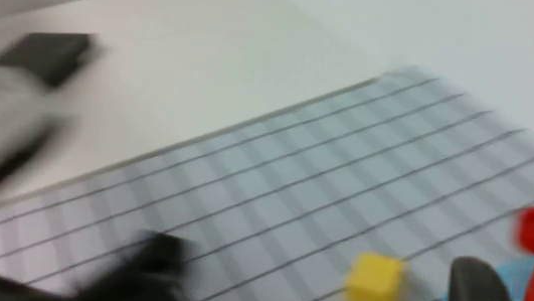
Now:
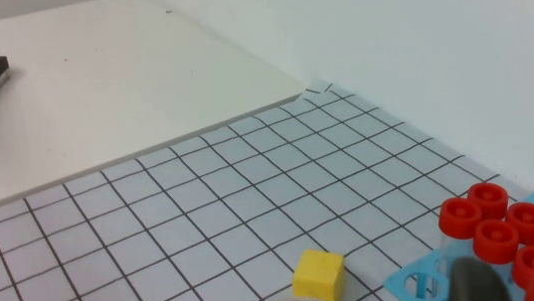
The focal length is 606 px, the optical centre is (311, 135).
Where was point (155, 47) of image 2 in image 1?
[236, 25]
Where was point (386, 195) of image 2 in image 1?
[461, 194]
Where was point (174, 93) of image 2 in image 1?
[250, 73]
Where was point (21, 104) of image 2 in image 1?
[104, 81]
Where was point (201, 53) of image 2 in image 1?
[281, 32]
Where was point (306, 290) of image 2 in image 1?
[359, 297]
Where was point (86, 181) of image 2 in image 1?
[155, 163]
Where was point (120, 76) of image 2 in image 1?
[199, 54]
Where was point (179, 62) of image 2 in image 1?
[258, 41]
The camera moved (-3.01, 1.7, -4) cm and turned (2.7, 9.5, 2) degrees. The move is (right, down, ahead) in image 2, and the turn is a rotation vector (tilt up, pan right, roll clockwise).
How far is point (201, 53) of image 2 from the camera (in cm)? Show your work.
Match in image 1: (281, 32)
Lens distortion: small
Corrected for the turn = (281, 32) rotated by (-2.7, -9.5, -2) degrees = (176, 62)
Shift in x = 176 - 201 = -25 px
Pixels from centre = 176 - 311 = -135 px
Depth = (focal length * move right - pixels from centre * move ahead) / shift = (606 * (-3.01) - (-135) * (-4)) / (-25) = (-1824.06 - 540) / (-25) = -2364.06 / (-25) = 94.6 cm
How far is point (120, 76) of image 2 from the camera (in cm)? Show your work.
Match in image 1: (199, 54)
Lens distortion: small
Corrected for the turn = (199, 54) rotated by (-2.7, -9.5, -2) degrees = (89, 86)
Shift in x = 89 - 120 = -31 px
Pixels from centre = 89 - 311 = -222 px
Depth = (focal length * move right - pixels from centre * move ahead) / shift = (606 * (-3.01) - (-222) * (-4)) / (-31) = (-1824.06 - 888) / (-31) = -2712.06 / (-31) = 87.5 cm
